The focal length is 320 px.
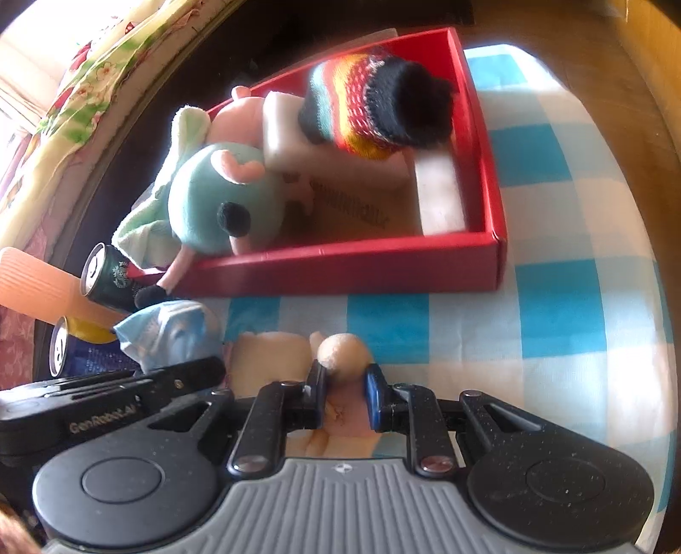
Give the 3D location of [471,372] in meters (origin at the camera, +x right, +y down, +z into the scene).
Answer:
(0.070, 0.042, 0.160)

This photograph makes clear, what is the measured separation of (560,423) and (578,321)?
0.057 meters

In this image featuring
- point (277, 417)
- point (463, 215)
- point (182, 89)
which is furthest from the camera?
point (182, 89)

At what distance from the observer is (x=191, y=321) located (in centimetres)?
15.3

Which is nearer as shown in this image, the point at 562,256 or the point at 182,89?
the point at 562,256

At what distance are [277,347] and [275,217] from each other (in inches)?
2.81

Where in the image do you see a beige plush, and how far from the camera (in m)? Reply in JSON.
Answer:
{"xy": [345, 356], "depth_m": 0.126}

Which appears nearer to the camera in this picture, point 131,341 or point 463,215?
point 463,215

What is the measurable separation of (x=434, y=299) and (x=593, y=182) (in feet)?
0.461

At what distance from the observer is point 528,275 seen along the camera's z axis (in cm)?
16.0

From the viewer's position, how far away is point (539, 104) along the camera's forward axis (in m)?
0.180

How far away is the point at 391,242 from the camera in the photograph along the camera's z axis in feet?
0.421

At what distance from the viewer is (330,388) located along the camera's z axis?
126 millimetres

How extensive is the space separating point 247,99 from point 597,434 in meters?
0.306

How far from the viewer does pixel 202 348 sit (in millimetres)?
156

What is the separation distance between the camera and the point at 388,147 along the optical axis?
0.444 feet

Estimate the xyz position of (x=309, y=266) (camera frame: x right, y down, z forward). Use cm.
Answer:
(-1.7, -1.5, 15.7)

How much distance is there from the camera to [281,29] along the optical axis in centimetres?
69.3
